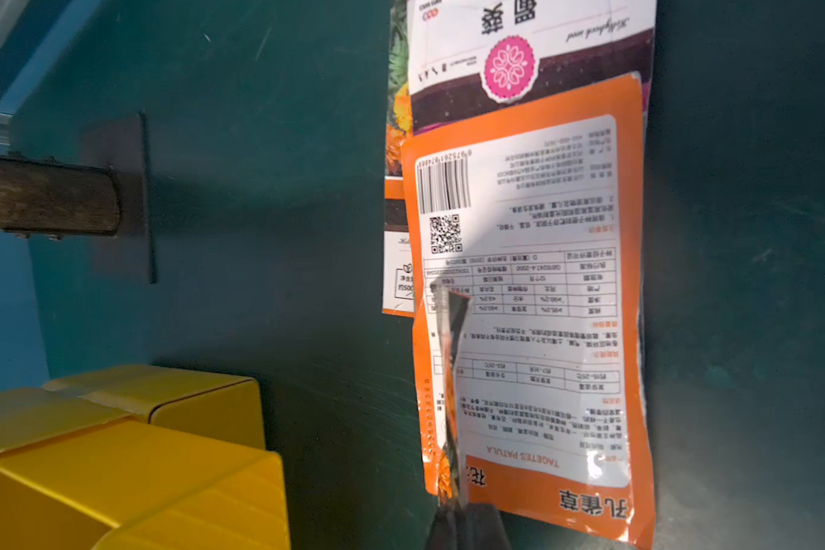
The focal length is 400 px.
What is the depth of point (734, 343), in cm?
14.9
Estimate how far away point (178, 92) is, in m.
0.33
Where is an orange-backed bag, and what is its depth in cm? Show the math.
Pixel: (522, 181)
Edge pixels: (522, 104), (534, 517)
Apparent size = √((534 − 522)² + (517 − 104)²) = 413 px
Physical size ≈ 17.3 cm
Depth = focal length × physical size ÷ apparent size = 400 × 17.3 ÷ 413 = 16.8 cm
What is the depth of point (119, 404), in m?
0.26
